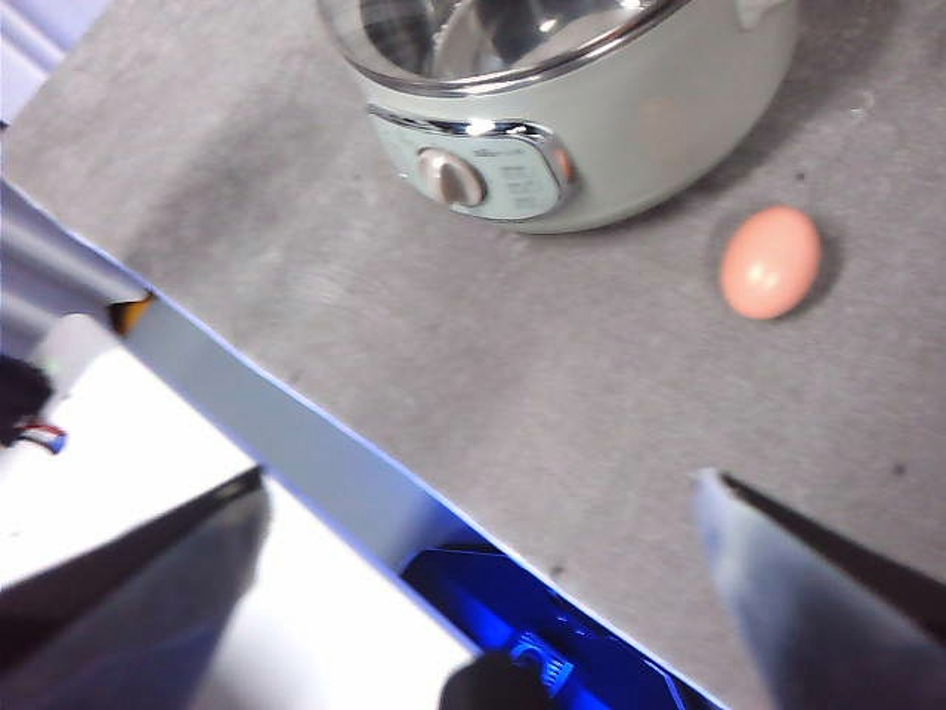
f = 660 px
vector from the fingertips to the egg, camera axes (x forward, y left, z up), in centimetres? (18.8, -13.9, 7.4)
In the camera's frame, with x forward, y left, z up, what is the (x, y, z) position of the lid in centimetres? (44.6, 2.9, 20.3)
